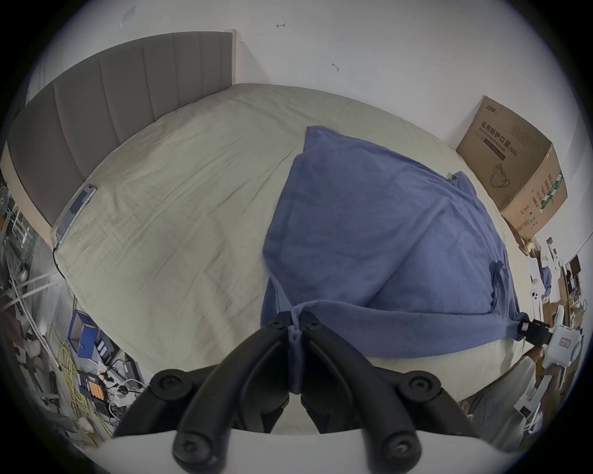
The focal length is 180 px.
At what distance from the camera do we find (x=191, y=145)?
292mm

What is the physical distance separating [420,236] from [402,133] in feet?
1.821

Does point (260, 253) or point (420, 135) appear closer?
point (260, 253)

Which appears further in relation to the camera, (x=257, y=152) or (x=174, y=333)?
(x=257, y=152)

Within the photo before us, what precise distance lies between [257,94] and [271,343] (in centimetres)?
82.8

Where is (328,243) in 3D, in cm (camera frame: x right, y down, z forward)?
(3.6, 0.6, 19.9)

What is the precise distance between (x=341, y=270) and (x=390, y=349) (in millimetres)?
101

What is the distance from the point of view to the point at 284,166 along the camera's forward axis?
0.272 metres

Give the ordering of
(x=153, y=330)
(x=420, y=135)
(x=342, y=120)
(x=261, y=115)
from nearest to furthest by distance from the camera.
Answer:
(x=153, y=330)
(x=261, y=115)
(x=342, y=120)
(x=420, y=135)

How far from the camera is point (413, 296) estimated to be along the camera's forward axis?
0.172 m

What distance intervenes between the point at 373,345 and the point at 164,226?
0.272 meters

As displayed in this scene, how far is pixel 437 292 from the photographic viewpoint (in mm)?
177

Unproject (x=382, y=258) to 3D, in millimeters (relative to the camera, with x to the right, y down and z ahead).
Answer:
(104, 25, 197)

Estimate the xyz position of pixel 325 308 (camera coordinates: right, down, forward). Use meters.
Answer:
(0.022, 0.054, 0.126)

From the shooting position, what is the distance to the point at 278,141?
1.049 feet

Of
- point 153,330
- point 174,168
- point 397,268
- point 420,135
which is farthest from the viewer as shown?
point 420,135

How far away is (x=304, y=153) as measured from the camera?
30.2cm

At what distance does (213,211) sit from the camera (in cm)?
20.5

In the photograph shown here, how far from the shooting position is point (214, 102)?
48.1cm

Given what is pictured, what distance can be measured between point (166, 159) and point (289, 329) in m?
0.367

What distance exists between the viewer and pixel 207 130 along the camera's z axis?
1.091 feet

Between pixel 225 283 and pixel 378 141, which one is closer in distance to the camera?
pixel 225 283

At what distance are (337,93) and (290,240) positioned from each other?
3.372ft
